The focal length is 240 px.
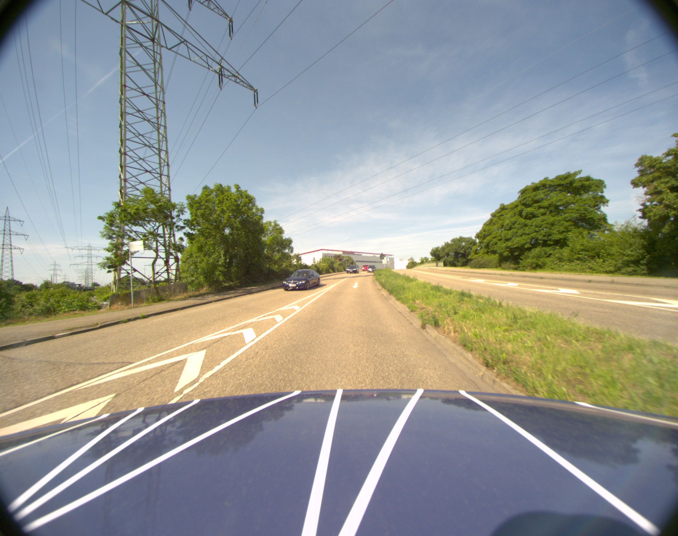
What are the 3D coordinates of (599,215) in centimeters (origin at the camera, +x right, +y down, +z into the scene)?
(2500, -526, 2292)

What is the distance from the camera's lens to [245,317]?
894cm

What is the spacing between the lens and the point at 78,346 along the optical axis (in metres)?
6.38

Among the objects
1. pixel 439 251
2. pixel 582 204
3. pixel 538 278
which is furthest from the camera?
pixel 439 251

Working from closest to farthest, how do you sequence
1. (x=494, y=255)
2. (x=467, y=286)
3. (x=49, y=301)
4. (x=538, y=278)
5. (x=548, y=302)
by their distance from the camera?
(x=548, y=302)
(x=467, y=286)
(x=538, y=278)
(x=49, y=301)
(x=494, y=255)

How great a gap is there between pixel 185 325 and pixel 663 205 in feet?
70.4

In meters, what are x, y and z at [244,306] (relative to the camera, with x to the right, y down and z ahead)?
(-4.60, 1.73, 11.44)

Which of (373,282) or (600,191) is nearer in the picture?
(373,282)

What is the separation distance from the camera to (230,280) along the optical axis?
18.9 meters

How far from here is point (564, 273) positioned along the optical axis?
58.1ft

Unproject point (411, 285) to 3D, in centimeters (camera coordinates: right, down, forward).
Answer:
(376, 80, 1251)

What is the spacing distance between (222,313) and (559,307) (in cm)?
1178

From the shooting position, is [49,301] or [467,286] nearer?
[467,286]

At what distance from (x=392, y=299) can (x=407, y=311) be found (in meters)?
2.71

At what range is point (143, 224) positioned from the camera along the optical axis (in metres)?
12.6

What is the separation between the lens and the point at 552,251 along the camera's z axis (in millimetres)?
23091

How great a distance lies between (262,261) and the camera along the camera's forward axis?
26.1 m

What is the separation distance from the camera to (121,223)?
40.8 feet

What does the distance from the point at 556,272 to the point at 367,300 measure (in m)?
17.0

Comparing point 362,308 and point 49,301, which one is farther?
point 49,301

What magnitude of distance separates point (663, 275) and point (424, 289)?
15.4 metres

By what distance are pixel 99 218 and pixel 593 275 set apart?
29.3 metres

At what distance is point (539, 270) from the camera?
20791mm
